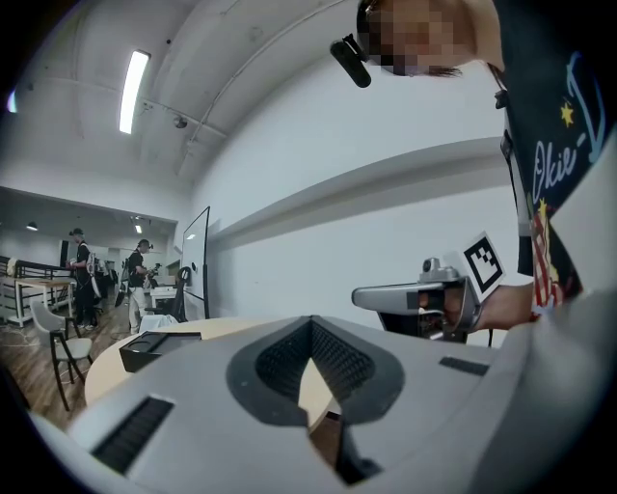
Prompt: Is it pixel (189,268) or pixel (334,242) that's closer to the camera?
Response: Pixel (334,242)

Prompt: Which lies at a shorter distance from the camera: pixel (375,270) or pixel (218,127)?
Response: Pixel (375,270)

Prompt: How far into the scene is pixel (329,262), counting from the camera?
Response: 80 centimeters

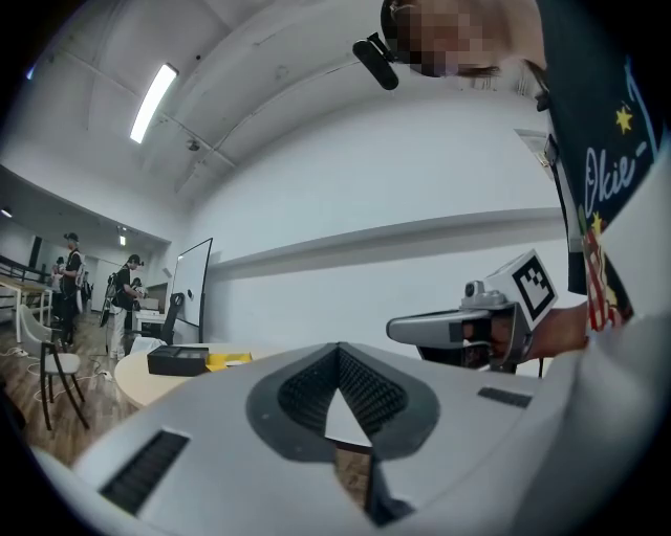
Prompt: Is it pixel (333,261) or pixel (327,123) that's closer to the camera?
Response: Pixel (333,261)

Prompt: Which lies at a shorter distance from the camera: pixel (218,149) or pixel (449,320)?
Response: Pixel (449,320)

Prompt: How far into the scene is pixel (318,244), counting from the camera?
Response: 110 centimeters

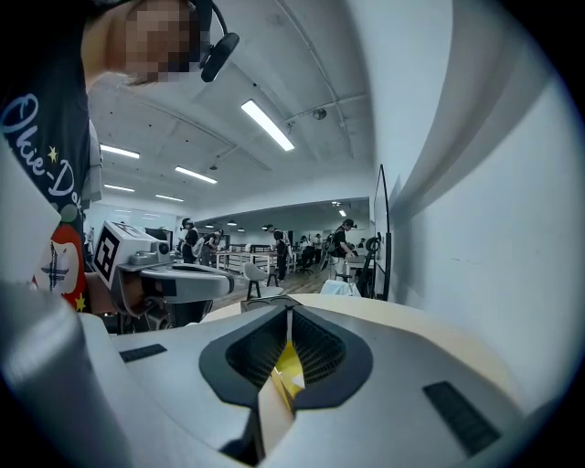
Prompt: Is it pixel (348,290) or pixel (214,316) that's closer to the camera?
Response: Pixel (214,316)

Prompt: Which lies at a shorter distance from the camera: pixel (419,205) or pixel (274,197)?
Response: Pixel (419,205)

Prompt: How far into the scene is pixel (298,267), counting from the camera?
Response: 498 centimeters

